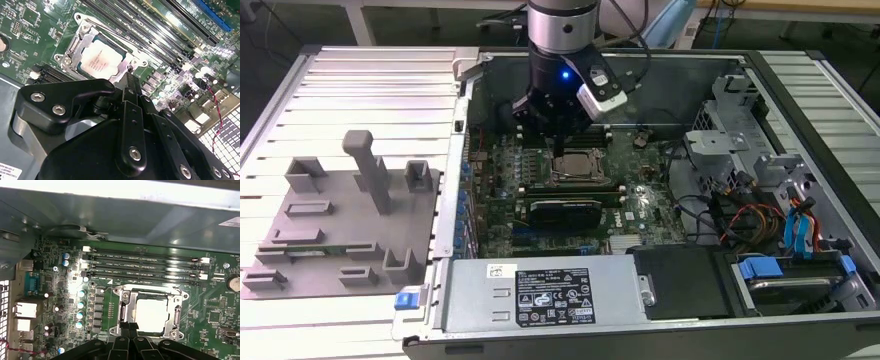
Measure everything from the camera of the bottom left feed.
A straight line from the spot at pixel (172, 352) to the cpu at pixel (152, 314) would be 9.4 cm long.
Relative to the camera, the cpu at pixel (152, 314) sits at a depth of 19.6 cm.
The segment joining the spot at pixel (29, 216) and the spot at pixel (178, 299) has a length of 19.0 cm.
